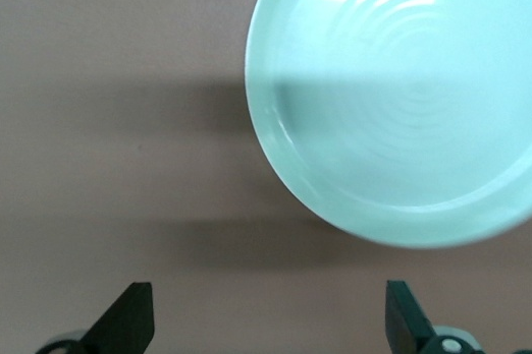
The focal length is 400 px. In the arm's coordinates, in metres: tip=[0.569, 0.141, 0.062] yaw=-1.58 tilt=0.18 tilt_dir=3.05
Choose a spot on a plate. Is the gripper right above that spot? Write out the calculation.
Plate: pixel (432, 47)
Spot straight below the gripper: (278, 220)
Error right in the image: about 0.081 m
Error up in the image: about 0.095 m
Image right, in the arm's axes = (cos(yaw), sin(yaw)) = (cos(-1.58), sin(-1.58)) = (-0.009, -1.000)
Image up, in the arm's axes = (-sin(yaw), cos(yaw)) = (1.000, -0.009)
Move = error right * image right + error up * image up = 0.081 * (-0.009, -1.000) + 0.095 * (1.000, -0.009) = (0.094, -0.082) m
New position = tip + move = (0.569, 0.141) + (0.094, -0.082) = (0.663, 0.059) m
Length of the move = sqrt(0.094^2 + (-0.082)^2) = 0.125 m
Lined up (within 0.02 m)? 0.125 >= 0.02, so no
